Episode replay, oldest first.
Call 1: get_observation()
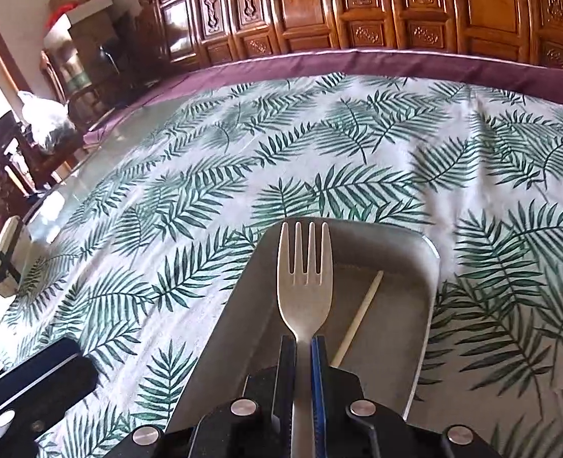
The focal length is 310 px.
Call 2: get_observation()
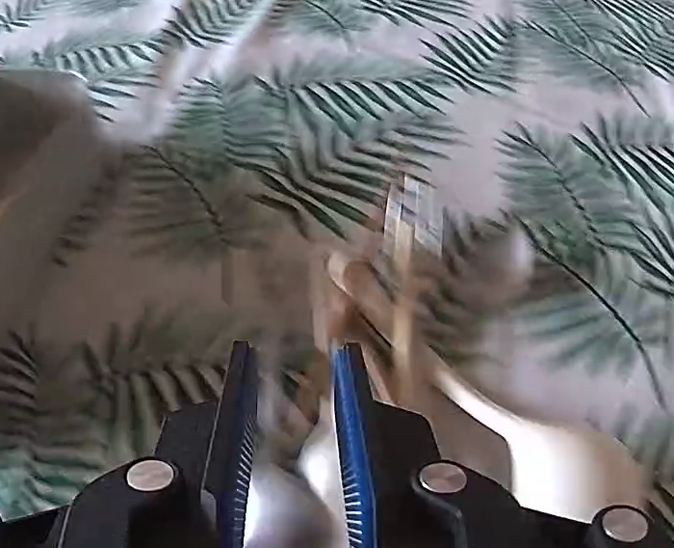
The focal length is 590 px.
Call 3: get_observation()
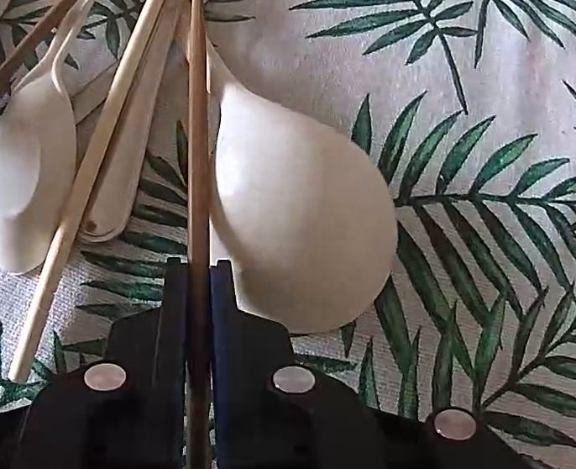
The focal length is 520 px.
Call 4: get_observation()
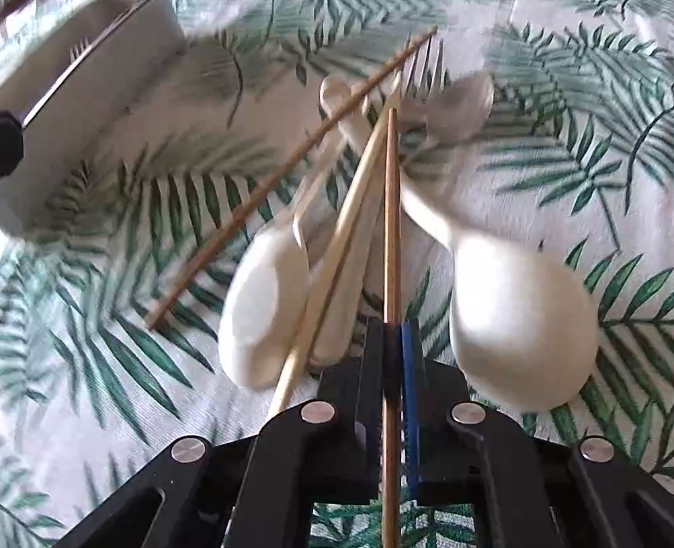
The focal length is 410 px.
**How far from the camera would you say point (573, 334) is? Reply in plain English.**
From the lens, point (573, 334) is about 11.4 centimetres away.

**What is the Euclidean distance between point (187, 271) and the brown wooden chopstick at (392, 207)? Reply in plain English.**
Measured in 3D, the distance from point (187, 271) to the brown wooden chopstick at (392, 207) is 9.1 centimetres.

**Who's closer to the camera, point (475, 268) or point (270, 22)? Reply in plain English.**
The nearer to the camera, of point (475, 268) and point (270, 22), is point (475, 268).

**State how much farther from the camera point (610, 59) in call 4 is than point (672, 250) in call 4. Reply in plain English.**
Along the optical axis, point (610, 59) in call 4 is offset behind point (672, 250) in call 4 by 6.2 centimetres.

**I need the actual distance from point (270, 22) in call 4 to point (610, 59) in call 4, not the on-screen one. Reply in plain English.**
distance from point (270, 22) in call 4 to point (610, 59) in call 4 is roughly 24.6 centimetres

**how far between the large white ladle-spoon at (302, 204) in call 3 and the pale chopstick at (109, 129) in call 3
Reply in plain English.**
Between the large white ladle-spoon at (302, 204) in call 3 and the pale chopstick at (109, 129) in call 3, the distance is 6.5 centimetres.

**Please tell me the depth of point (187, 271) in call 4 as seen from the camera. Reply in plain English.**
Relative to the camera, point (187, 271) in call 4 sits at a depth of 17.1 centimetres.

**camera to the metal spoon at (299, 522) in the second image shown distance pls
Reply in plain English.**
The camera's distance to the metal spoon at (299, 522) in the second image shown comes out to 20.6 centimetres.

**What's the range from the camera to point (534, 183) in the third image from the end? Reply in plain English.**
In camera coordinates, point (534, 183) in the third image from the end has a depth of 30.9 centimetres.

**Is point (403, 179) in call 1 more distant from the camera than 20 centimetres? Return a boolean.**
true

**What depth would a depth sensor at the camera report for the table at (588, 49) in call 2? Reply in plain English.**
Seen from the camera, the table at (588, 49) in call 2 lies at a depth of 38.8 centimetres.

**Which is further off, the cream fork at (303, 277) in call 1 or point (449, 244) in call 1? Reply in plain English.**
Comparing point (449, 244) in call 1 and the cream fork at (303, 277) in call 1, the more distant object is point (449, 244) in call 1.

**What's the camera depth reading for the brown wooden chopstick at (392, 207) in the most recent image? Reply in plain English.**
In camera coordinates, the brown wooden chopstick at (392, 207) in the most recent image has a depth of 15.0 centimetres.

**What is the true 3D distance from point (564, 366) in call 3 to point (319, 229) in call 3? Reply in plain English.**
Measured in 3D, the distance from point (564, 366) in call 3 to point (319, 229) in call 3 is 9.3 centimetres.

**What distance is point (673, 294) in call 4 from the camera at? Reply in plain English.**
The distance from the camera to point (673, 294) in call 4 is 12.9 centimetres.

